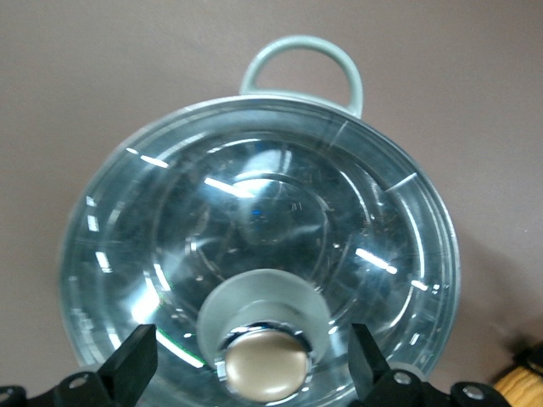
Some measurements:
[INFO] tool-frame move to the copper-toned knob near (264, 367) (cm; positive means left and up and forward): (-0.6, -0.7, -2.0)
